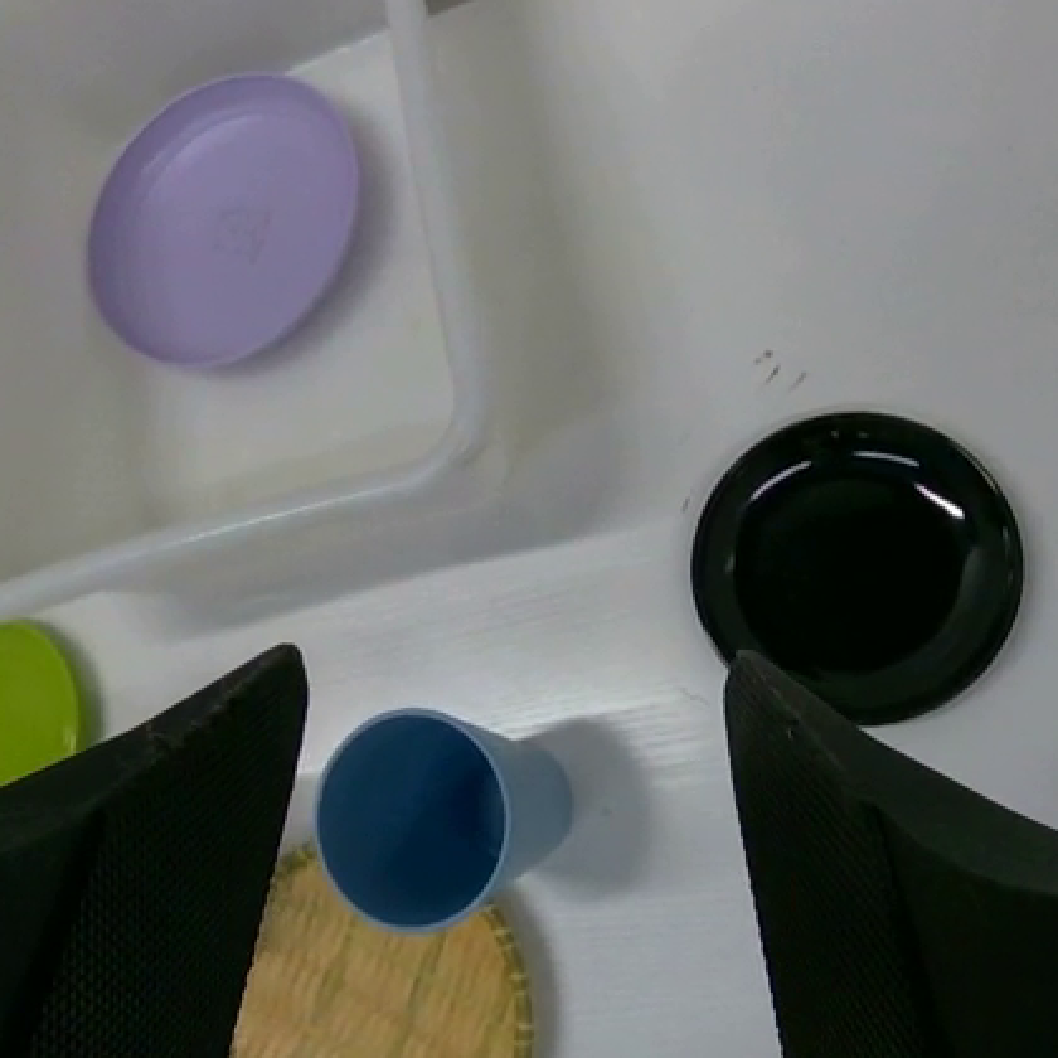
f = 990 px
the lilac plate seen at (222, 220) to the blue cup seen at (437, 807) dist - 39.9 cm
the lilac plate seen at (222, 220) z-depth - 63.3 cm
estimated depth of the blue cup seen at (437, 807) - 48.3 cm
